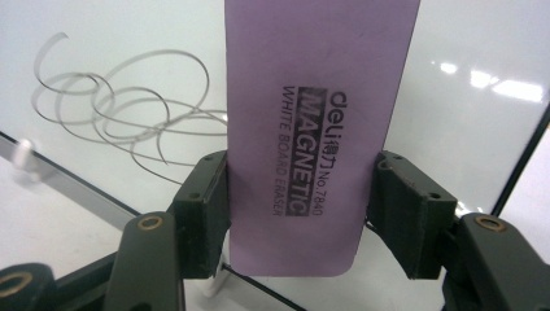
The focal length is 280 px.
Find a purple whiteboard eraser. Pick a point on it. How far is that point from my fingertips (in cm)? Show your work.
Where the fingertips would meet: at (296, 171), depth ≈ 11.2 cm
Purple whiteboard eraser: at (318, 51), depth ≈ 7.8 cm
Ahead = object depth - fingertip depth = 7.8 - 11.2 = -3.4 cm
Right of the fingertips ≈ 0.3 cm
Down from the fingertips ≈ -3.5 cm
Distance = √(ahead² + right² + down²) = √((-3.4)² + 0.3² + (-3.5)²) = 4.9 cm
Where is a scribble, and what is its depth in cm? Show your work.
Pixel: (108, 106)
Opposite edges: (107, 144), (152, 51)
Span in pixels = √((152 - 107)² + (144 - 51)²) = 103 px
Physical span ≈ 6.9 cm
Distance = focal length × physical span / span in pixels = 280 × 6.9 / 103 = 18.8 cm
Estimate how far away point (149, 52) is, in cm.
17.0
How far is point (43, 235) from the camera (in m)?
0.194
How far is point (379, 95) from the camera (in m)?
0.082
